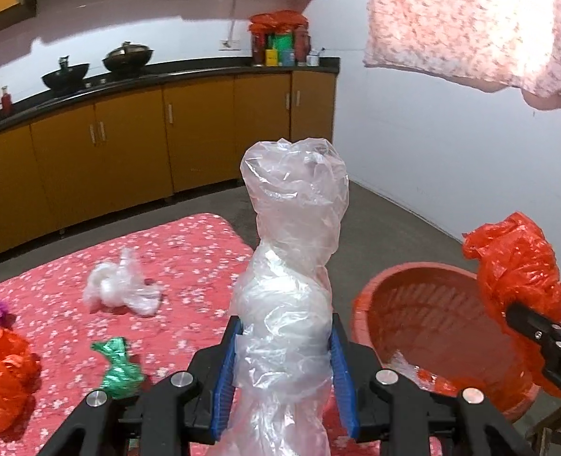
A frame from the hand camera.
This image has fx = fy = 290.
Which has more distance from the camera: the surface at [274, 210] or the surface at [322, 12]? surface at [322, 12]
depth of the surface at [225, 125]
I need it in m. 1.612
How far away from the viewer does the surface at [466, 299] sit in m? 0.387
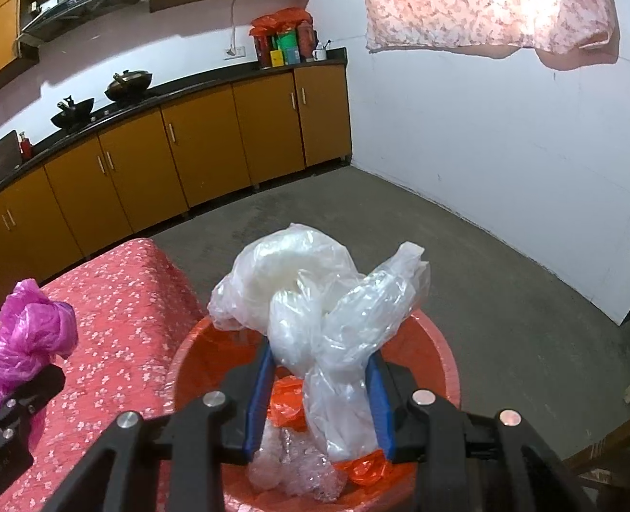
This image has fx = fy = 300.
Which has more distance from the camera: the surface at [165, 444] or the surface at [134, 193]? surface at [134, 193]
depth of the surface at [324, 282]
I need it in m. 0.104
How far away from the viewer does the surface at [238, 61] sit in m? 1.769
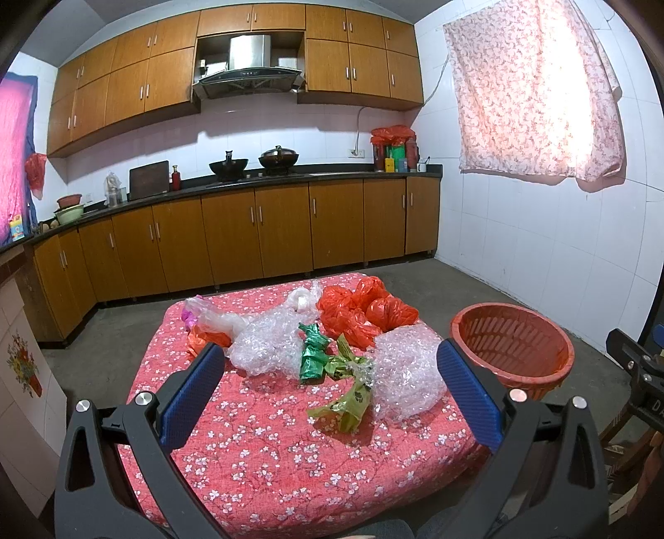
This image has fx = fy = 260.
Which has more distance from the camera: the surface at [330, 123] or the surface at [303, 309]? surface at [330, 123]
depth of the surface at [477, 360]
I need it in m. 0.336
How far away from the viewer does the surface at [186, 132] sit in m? 1.717
